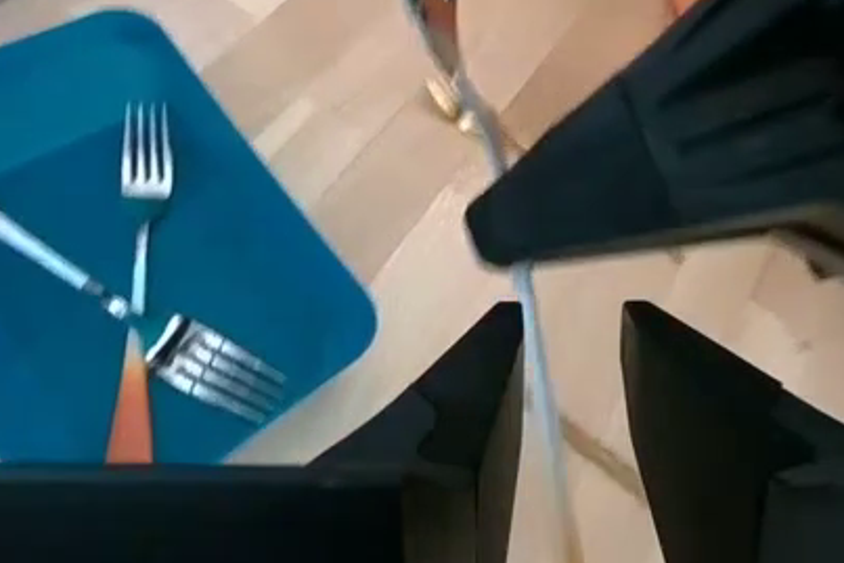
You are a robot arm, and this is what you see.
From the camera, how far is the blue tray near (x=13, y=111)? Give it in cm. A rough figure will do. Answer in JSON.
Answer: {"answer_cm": 29}
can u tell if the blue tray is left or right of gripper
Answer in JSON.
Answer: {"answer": "left"}
